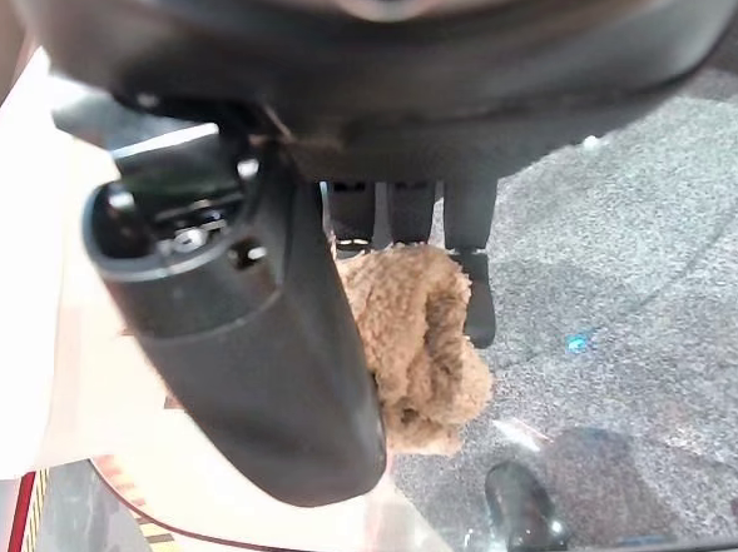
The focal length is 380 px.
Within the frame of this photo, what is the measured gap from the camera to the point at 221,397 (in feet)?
0.26

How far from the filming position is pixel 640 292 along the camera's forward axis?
48.3cm

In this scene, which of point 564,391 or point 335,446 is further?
point 564,391

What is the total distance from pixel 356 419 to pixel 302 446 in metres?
0.01

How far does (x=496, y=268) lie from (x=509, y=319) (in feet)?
0.26

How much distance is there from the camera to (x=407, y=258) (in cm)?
11.1

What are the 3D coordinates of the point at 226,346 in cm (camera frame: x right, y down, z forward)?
(-2.6, 1.3, 7.0)

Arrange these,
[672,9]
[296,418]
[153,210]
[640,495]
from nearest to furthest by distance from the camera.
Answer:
[672,9]
[153,210]
[296,418]
[640,495]

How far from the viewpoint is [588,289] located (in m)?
0.51

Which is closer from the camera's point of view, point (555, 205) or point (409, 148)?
point (409, 148)

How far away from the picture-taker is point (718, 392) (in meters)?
0.43

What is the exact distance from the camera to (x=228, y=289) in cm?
6.5

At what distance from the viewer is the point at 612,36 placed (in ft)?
0.15

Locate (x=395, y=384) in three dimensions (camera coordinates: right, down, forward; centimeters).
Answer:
(0.7, 3.1, 10.6)

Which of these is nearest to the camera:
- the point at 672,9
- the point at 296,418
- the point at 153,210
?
the point at 672,9

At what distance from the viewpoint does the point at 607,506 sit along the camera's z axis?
1.498ft

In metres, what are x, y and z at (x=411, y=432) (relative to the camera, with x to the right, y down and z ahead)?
(0.013, 0.046, 0.110)

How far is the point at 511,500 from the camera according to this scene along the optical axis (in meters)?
0.52

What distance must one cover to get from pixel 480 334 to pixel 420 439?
0.126 feet

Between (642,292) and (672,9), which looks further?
(642,292)

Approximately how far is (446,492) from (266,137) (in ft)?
2.06

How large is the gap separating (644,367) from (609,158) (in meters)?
0.28
